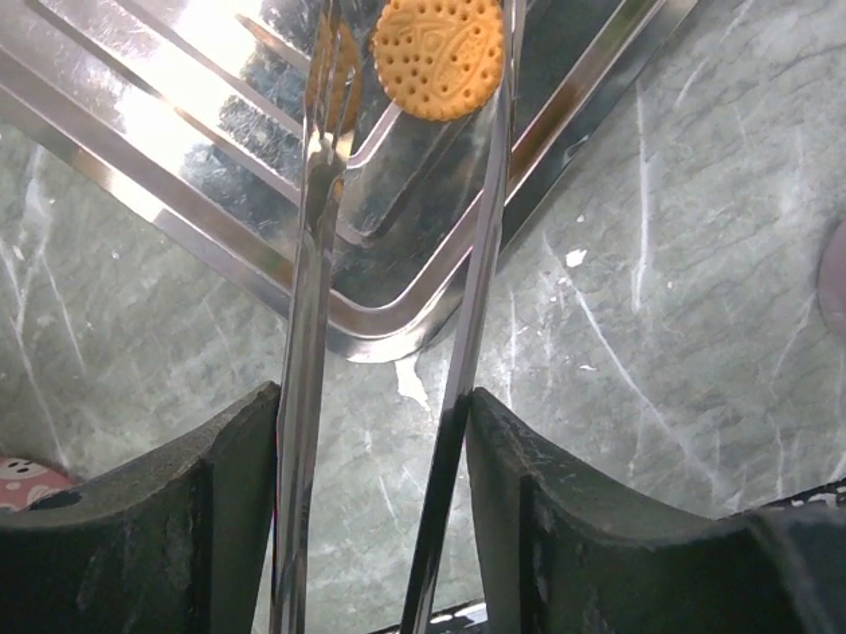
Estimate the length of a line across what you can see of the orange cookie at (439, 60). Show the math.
True size ≈ 4.5 cm
Endpoints: (375, 60), (502, 60)
Size in the image = 502 - 375 = 127 px
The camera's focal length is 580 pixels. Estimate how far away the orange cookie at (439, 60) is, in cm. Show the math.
Depth = focal length · true size / size in the image = 580 · 4.5 / 127 = 20.6 cm
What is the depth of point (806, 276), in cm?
21.9
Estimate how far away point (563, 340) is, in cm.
24.0
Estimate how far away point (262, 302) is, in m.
0.243
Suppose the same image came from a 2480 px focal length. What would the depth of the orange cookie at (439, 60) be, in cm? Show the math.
Depth = focal length · true size / size in the image = 2480 · 4.5 / 127 = 87.9 cm
